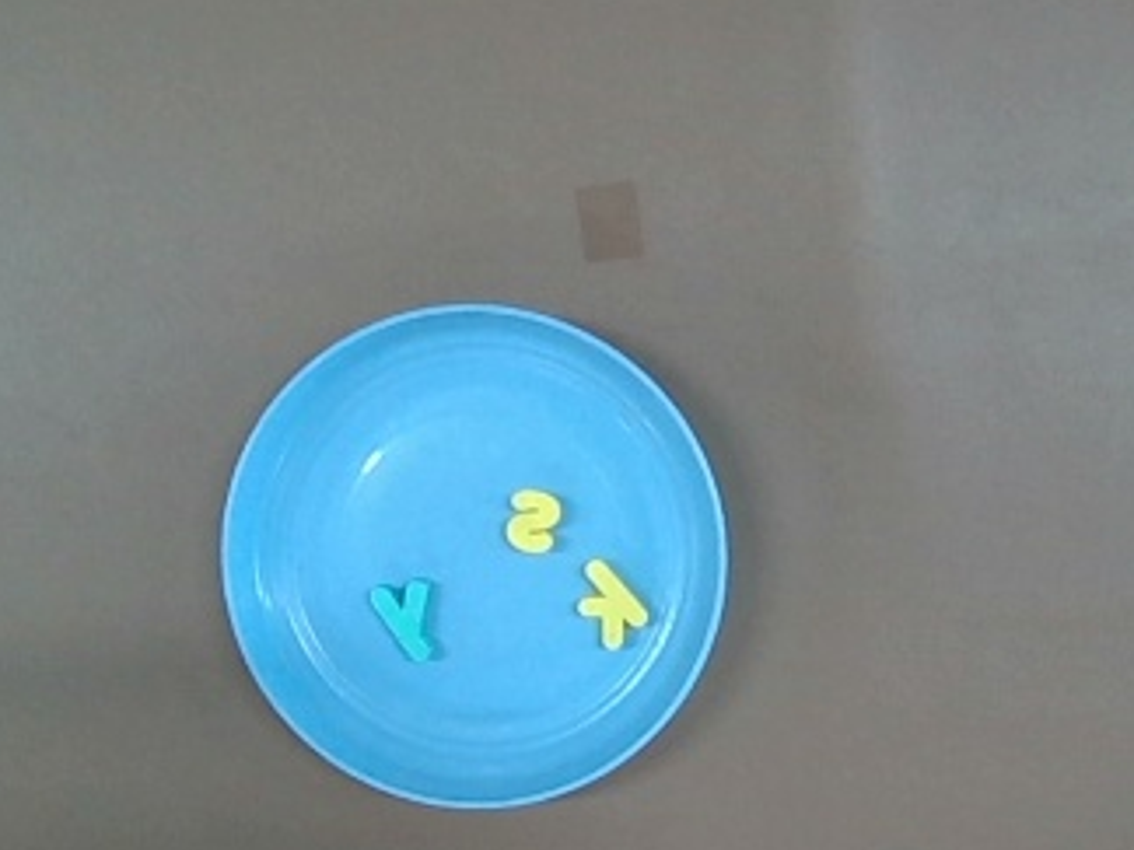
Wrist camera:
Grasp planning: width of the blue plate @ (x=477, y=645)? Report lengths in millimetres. Around 196 millimetres
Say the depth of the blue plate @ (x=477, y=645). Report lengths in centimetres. Around 55.2 centimetres
